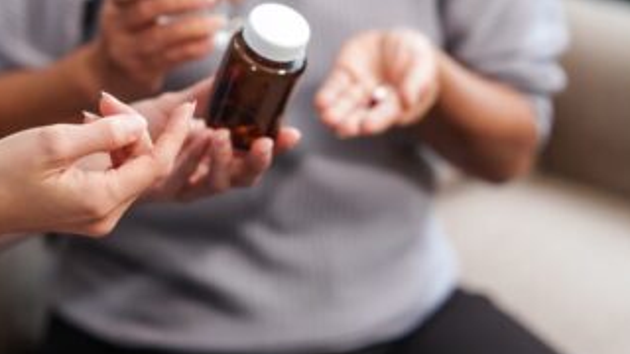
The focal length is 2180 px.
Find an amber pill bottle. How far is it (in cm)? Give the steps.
Position in the image: (258, 73)
Endpoints: (233, 144), (286, 6)
Size in the image = √((286 - 233)² + (144 - 6)²) = 148 px
True size ≈ 10.5 cm
Depth = focal length × true size / size in the image = 2180 × 10.5 / 148 = 154.7 cm
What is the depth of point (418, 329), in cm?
207.7
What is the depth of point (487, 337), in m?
2.04
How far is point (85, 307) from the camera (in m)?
2.04
